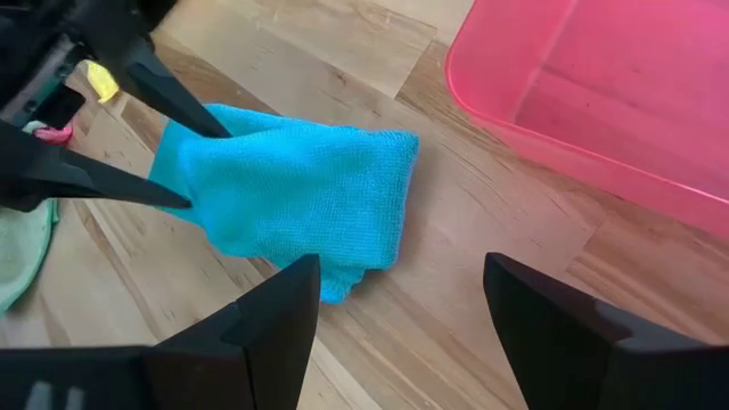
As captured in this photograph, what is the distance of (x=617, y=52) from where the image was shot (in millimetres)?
155

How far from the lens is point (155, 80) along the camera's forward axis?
6.32 inches

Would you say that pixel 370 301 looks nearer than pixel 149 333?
Yes

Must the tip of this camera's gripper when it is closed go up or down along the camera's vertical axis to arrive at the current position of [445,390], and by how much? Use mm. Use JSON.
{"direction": "down", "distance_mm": 65}

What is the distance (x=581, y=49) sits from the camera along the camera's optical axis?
0.533 feet

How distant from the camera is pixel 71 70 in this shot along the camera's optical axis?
15.4cm

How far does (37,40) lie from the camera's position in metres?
0.138

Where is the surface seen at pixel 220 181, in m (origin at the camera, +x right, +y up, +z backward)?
(-0.075, 0.013, -0.184)

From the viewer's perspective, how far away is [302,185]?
180 millimetres

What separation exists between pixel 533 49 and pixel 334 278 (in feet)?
0.475

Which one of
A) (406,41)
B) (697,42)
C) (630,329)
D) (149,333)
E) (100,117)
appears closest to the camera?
(630,329)

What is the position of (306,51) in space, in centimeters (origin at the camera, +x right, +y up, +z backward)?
(-4.2, 10.2, -24.1)

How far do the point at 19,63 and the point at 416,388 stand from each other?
210 mm

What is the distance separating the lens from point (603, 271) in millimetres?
146

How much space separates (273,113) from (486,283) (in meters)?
0.192

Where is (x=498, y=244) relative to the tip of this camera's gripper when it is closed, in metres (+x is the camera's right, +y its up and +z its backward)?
(0.047, 0.002, -0.058)

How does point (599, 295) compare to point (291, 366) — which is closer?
point (291, 366)

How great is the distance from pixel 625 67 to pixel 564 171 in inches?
1.99

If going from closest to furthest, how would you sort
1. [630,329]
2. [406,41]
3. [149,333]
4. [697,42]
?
[630,329]
[697,42]
[406,41]
[149,333]

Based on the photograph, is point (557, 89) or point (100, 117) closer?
point (557, 89)

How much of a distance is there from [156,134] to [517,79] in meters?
0.281

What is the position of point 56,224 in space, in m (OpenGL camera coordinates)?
(-0.311, -0.018, -0.362)

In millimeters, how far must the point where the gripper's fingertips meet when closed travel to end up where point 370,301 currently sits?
88

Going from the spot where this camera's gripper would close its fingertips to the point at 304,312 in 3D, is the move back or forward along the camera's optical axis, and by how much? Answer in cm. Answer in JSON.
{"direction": "back", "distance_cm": 2.2}

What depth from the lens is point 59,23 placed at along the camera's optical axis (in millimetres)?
141

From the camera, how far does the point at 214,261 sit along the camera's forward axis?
0.250 meters

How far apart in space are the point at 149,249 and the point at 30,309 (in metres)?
0.191
